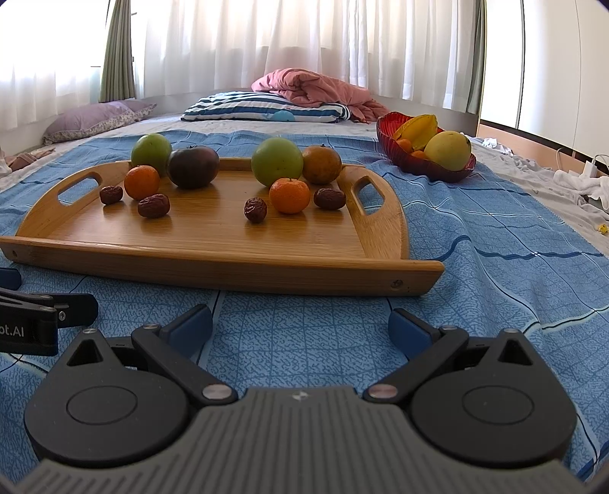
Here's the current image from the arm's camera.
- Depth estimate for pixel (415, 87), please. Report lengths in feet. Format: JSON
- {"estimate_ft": 4.8}
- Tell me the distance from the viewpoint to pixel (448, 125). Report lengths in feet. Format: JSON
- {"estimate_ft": 5.2}
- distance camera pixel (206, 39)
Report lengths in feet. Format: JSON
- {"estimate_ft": 4.3}
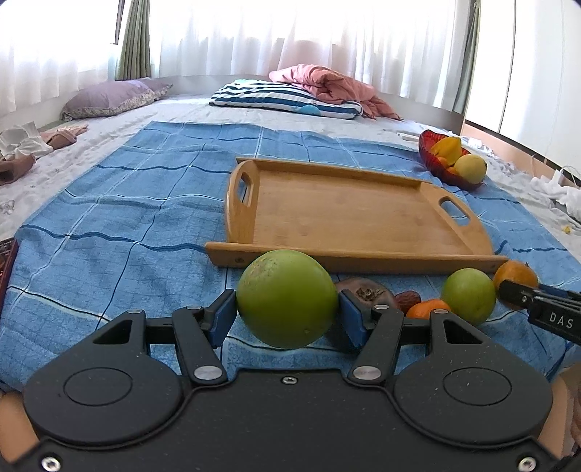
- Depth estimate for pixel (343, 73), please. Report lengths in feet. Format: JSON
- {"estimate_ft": 5.1}
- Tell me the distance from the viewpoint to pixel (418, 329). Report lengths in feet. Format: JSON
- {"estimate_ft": 0.3}
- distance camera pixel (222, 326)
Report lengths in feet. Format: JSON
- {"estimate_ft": 0.4}
